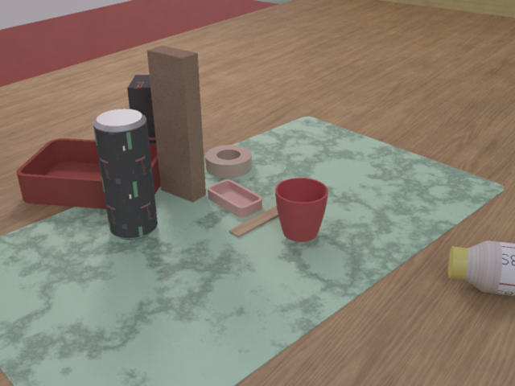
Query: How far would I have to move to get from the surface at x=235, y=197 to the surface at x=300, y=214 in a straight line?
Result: 13 cm
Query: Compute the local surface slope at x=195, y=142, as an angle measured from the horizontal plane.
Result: 90°
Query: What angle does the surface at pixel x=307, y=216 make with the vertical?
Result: 8°
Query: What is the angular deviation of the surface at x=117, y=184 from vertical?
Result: 0°
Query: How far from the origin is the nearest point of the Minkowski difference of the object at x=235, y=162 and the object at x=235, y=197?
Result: 3 cm
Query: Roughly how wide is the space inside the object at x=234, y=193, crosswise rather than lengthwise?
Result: 3 cm
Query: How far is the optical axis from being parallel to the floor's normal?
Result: 61°
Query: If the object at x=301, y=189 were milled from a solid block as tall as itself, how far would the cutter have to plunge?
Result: 5 cm
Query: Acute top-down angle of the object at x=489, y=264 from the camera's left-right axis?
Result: 13°
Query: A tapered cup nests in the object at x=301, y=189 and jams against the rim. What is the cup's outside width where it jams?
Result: 5 cm
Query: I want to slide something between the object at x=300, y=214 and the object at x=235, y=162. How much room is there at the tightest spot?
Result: 13 cm
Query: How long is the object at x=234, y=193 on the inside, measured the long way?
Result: 6 cm
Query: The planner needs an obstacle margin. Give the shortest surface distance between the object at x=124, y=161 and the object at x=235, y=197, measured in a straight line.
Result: 8 cm
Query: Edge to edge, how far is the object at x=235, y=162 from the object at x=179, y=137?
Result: 4 cm
